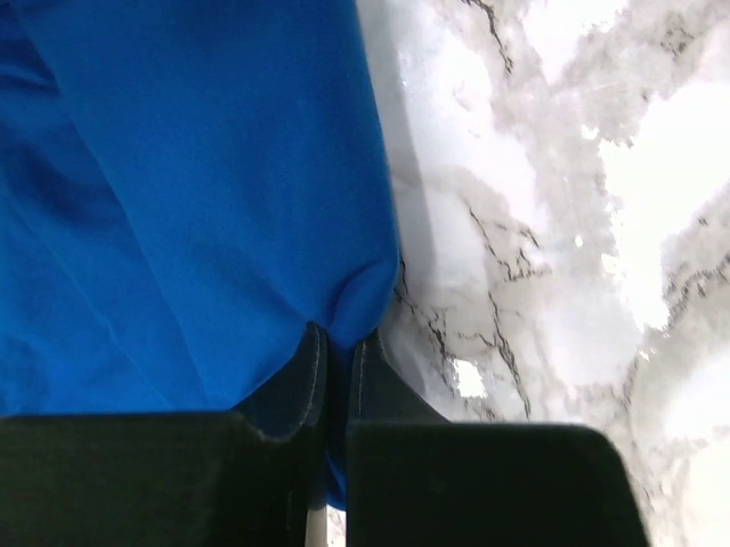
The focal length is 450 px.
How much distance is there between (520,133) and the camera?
132mm

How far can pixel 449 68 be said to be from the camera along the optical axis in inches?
5.16

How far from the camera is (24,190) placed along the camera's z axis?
166 mm

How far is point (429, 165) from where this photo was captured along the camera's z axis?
14.1 cm

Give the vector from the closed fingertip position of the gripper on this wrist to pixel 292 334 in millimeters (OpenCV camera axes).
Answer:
(-20, 0, 5)

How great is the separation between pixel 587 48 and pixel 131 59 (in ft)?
0.474

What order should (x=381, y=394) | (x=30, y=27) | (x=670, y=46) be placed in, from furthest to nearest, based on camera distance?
(x=30, y=27), (x=670, y=46), (x=381, y=394)

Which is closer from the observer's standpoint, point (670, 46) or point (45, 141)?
point (670, 46)

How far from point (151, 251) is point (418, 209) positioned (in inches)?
3.96

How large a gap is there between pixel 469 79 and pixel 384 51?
2.7cm

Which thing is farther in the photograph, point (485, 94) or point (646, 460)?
point (646, 460)

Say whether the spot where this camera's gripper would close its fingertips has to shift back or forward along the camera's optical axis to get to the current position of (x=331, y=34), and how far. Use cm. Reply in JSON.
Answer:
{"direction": "back", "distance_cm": 2.0}

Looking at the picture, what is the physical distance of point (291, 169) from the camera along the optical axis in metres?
0.143

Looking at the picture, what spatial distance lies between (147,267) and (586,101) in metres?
0.162

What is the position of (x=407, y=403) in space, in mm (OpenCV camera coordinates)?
(7, 23, 82)

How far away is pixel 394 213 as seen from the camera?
141mm

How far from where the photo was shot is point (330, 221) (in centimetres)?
14.0

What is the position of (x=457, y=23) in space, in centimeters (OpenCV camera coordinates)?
(2.6, -7.3, 12.7)

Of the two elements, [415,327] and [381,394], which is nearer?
[381,394]

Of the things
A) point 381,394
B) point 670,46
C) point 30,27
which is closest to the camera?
point 381,394

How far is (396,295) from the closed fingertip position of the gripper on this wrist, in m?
0.022

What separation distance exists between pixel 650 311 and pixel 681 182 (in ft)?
0.129

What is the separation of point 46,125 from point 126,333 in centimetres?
8.2

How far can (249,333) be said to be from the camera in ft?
0.534

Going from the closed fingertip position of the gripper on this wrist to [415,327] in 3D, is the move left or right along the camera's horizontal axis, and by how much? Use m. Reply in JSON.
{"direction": "right", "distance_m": 0.023}

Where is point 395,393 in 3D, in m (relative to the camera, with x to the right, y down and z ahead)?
(0.005, 0.023, 0.088)

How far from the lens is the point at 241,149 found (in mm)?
149
